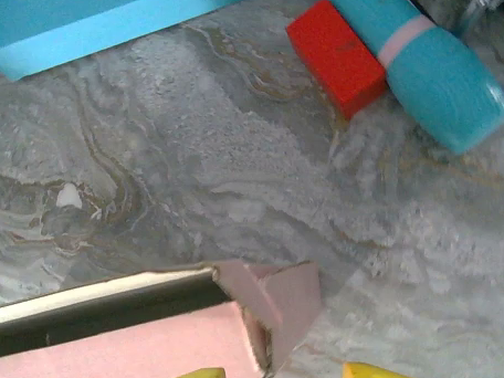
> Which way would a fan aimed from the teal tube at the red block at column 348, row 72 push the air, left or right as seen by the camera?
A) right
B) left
B
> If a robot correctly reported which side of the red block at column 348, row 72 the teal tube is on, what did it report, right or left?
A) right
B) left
A
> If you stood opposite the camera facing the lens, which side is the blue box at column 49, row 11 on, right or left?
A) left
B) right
B
